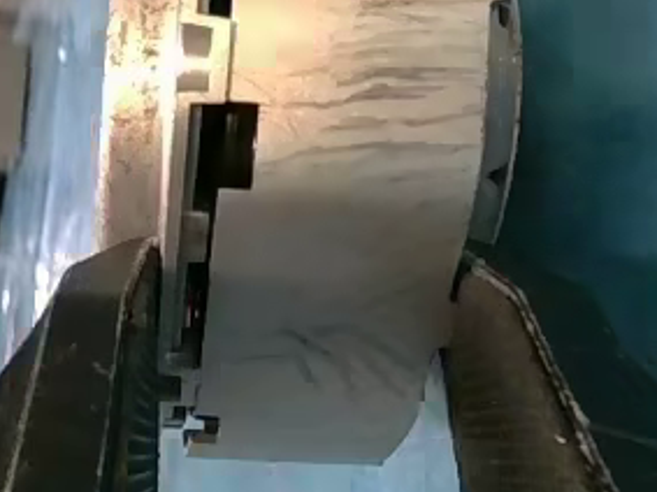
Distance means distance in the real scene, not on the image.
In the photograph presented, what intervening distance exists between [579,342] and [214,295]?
33 millimetres

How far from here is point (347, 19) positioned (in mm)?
86

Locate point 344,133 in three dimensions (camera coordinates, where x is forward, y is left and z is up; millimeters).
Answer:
(85, -1, 10)

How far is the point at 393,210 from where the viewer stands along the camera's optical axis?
3.43 inches

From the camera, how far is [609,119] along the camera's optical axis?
110 millimetres

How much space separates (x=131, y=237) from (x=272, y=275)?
0.016m

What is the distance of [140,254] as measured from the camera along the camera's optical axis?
86mm

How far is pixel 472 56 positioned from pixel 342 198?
18 millimetres

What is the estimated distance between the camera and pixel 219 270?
88 mm

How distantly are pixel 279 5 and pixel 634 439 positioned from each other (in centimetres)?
4.7

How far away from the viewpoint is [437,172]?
8.7 cm

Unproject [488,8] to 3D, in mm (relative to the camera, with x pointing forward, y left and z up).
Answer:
(88, -15, 23)

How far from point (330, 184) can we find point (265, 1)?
0.060 ft

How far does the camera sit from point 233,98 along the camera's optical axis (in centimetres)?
8.3

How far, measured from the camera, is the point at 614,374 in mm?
73

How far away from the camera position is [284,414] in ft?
0.330

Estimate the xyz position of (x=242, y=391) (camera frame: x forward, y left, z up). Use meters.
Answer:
(0.098, 0.009, -0.015)
